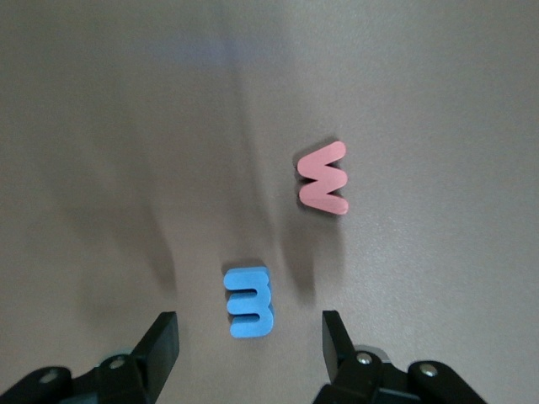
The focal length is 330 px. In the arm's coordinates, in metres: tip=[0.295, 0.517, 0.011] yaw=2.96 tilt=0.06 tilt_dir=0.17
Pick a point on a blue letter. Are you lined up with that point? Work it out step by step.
Blue letter: pixel (250, 301)
Where the gripper would land: (252, 311)
Offset right in the picture ≈ -0.001 m
Offset up in the picture ≈ 0.006 m
Picture right, in the arm's axes = (cos(yaw), sin(yaw)) = (cos(2.96), sin(2.96)) = (-0.984, 0.181)
Picture up, in the arm's axes = (-sin(yaw), cos(yaw)) = (-0.181, -0.984)
Move = offset right × picture right + offset up × picture up = -0.001 × (-0.984, 0.181) + 0.006 × (-0.181, -0.984) = (0.000, -0.006) m
Target = tip + move = (0.295, 0.517) + (0.000, -0.006) = (0.295, 0.511) m
Length of the move = √(0.000² + (-0.006)²) = 0.006 m
Lined up (within 0.02 m)? 0.006 < 0.02, so yes
